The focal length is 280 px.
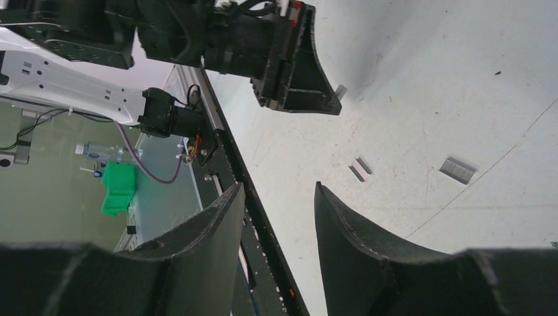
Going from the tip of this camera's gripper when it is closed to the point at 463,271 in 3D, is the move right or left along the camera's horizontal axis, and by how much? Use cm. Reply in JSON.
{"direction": "right", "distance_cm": 2.4}

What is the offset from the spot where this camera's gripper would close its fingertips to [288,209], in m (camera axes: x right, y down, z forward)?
(0.012, 0.057, 0.256)

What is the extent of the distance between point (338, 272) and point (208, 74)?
0.649 metres

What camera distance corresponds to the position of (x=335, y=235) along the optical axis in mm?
91

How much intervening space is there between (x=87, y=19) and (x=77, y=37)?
0.054ft

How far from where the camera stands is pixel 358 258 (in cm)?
6.6

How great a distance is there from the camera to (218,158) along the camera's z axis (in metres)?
0.564

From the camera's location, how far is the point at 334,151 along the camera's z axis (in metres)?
0.359

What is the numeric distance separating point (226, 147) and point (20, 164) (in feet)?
2.339

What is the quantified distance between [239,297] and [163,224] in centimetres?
36.4

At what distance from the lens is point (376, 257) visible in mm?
60

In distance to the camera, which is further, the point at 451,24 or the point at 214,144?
the point at 214,144

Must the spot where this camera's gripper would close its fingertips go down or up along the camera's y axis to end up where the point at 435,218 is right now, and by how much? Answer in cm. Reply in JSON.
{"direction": "down", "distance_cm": 3.9}

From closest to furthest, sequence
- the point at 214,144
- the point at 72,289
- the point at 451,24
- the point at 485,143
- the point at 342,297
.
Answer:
the point at 72,289, the point at 342,297, the point at 485,143, the point at 451,24, the point at 214,144

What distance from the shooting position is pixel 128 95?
49.6 centimetres

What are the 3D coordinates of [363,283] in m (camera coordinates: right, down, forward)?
(0.018, 0.028, 0.062)

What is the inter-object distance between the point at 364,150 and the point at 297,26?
15.6 centimetres

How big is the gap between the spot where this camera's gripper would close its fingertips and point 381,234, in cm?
7.3

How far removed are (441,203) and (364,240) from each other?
0.221 meters

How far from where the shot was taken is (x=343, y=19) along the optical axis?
38.0 centimetres

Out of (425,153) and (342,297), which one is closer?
(342,297)

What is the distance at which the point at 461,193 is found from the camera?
0.249 meters

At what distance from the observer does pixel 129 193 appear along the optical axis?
36.45 inches

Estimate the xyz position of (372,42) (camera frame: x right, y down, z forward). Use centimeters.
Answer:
(11.0, -13.9, 34.0)

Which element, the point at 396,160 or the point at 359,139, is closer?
the point at 396,160

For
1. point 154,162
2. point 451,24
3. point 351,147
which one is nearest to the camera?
point 451,24

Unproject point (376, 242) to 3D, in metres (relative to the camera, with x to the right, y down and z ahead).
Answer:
(0.025, 0.023, 0.076)
